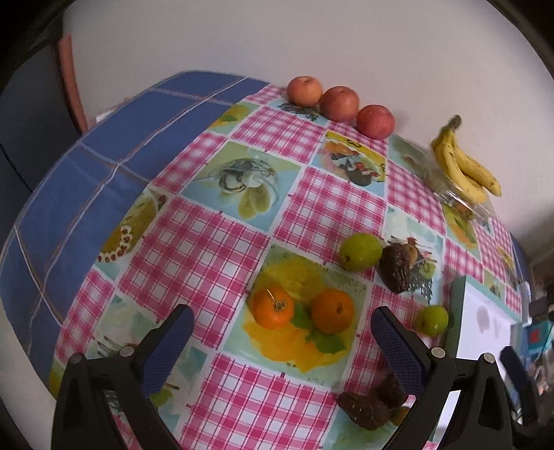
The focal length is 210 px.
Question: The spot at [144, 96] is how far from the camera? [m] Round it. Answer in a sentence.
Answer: The spot at [144, 96] lies at roughly 0.33 m from the camera.

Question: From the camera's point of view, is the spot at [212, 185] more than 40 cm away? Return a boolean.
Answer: False

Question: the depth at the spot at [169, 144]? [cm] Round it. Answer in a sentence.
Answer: The spot at [169, 144] is at a depth of 26 cm.

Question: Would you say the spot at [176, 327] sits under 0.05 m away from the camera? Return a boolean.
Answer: False

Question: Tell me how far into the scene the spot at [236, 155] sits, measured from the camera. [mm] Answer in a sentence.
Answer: The spot at [236, 155] is at a depth of 269 mm.

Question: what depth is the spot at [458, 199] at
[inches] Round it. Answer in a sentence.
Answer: The estimated depth of the spot at [458, 199] from the camera is 11 in.

